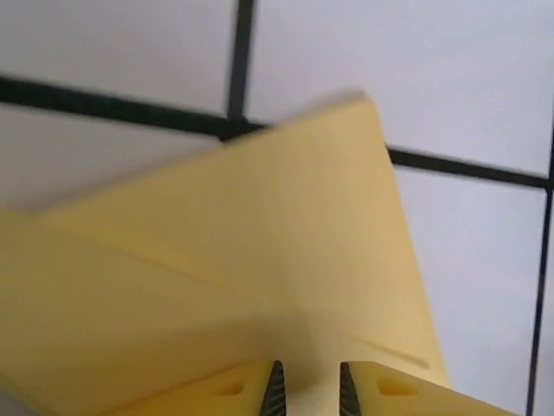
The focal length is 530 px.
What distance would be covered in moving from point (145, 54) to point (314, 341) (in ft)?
0.196

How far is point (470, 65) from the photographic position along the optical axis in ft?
0.398

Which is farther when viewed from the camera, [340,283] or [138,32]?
[340,283]

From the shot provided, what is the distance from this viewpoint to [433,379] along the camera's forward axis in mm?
122

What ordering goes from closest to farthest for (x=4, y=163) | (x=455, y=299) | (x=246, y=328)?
1. (x=4, y=163)
2. (x=246, y=328)
3. (x=455, y=299)

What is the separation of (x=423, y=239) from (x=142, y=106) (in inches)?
2.65

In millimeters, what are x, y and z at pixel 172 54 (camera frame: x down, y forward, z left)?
(-24, 83, 16)

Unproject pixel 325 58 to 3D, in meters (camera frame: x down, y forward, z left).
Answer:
(-0.028, 0.099, -0.009)

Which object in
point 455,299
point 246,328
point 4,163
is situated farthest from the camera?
point 455,299

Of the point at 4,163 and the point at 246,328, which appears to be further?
the point at 246,328

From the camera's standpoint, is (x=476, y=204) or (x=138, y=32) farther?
(x=476, y=204)

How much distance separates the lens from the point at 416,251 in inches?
4.55

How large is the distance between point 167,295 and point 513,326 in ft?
0.319

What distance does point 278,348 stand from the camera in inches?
3.82

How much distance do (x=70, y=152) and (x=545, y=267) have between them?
0.127 metres

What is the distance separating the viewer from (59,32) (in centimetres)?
7.4

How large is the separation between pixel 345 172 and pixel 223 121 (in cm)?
2.8

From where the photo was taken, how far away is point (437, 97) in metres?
0.116

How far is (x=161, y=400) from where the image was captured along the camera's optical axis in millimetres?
77

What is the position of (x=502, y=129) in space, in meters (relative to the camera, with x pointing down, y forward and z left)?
(-0.020, 0.130, -0.057)

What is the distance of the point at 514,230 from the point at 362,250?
0.053 m

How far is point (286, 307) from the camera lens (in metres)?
0.098

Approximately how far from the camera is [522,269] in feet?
0.455
